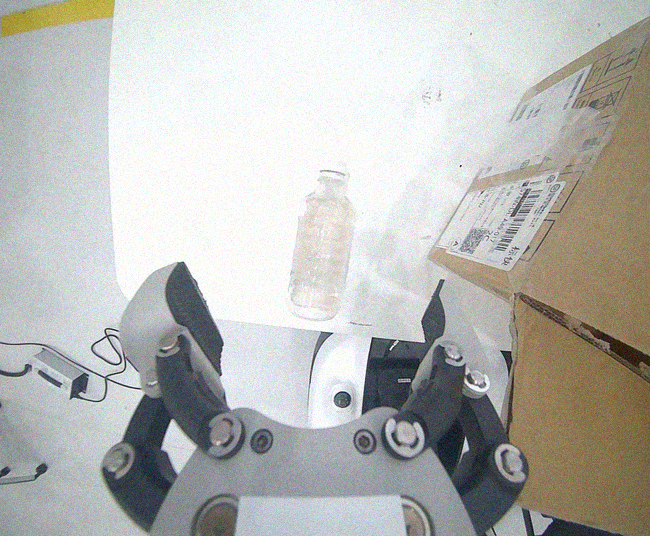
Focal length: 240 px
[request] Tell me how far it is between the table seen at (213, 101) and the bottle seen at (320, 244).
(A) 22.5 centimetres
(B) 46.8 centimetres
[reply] A
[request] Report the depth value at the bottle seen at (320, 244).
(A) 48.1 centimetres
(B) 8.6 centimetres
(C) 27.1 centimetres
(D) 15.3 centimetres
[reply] C
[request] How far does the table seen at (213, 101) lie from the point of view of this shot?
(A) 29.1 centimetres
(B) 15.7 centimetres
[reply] A
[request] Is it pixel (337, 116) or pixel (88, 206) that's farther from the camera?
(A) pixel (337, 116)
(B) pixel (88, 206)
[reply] B
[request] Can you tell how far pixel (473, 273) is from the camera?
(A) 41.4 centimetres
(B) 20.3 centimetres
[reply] B
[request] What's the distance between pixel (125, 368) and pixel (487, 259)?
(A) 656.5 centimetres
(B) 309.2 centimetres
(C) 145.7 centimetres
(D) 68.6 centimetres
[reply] C
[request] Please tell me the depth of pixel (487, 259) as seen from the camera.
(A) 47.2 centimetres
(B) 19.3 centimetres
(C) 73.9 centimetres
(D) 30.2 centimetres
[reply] B
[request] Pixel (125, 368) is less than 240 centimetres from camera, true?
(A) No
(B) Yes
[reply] B
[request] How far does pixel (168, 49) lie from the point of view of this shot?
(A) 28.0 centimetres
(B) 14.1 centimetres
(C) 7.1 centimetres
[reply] A
